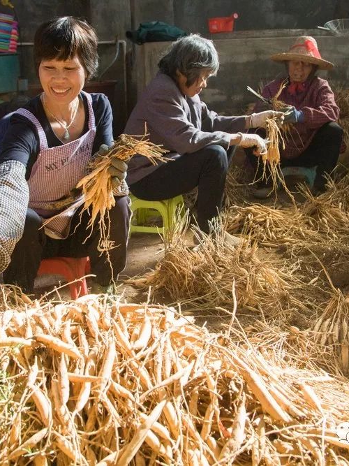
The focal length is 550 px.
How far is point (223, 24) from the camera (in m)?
5.66
